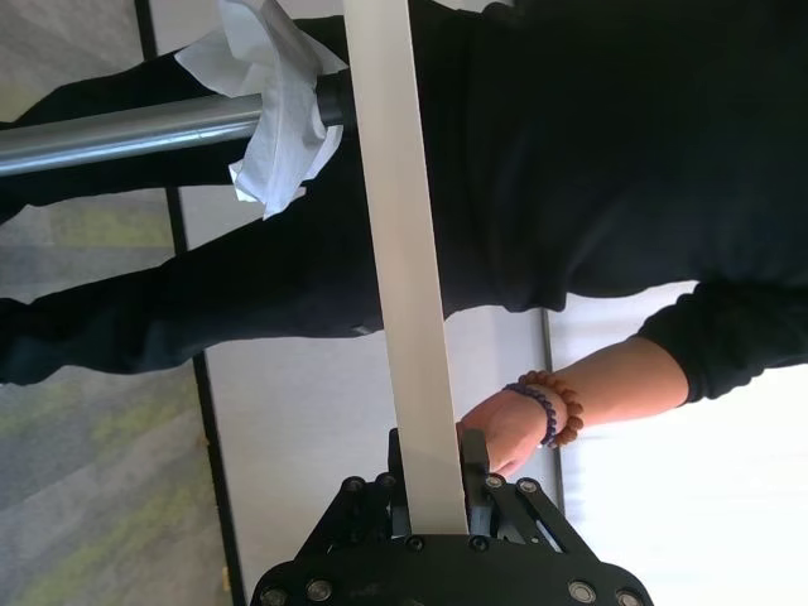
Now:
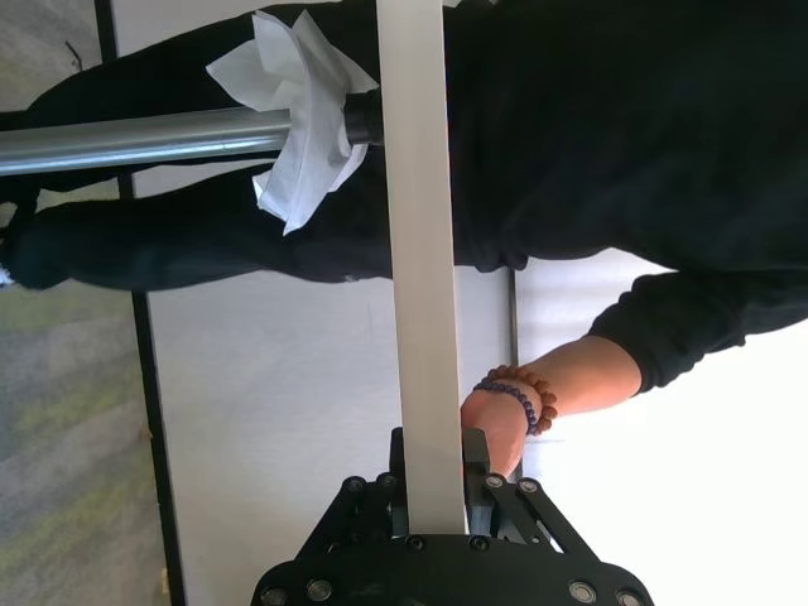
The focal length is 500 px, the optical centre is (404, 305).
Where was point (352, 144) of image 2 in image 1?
moved
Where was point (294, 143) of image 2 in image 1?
moved
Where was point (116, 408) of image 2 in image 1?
[176, 418]
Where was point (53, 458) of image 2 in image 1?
[124, 465]
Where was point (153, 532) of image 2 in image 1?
[213, 533]
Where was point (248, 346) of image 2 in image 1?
[293, 356]
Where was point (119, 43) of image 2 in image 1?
hidden
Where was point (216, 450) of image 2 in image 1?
[268, 455]
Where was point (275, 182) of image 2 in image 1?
moved
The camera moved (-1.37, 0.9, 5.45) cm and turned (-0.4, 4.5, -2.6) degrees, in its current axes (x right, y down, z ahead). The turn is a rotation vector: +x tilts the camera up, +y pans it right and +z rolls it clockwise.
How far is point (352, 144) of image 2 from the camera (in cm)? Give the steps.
Match in image 1: it moved, so can't triangulate
Depth by eye ≈ 31.2 cm
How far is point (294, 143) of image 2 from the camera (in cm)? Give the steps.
Match in image 1: it moved, so can't triangulate
Depth by eye ≈ 29.3 cm
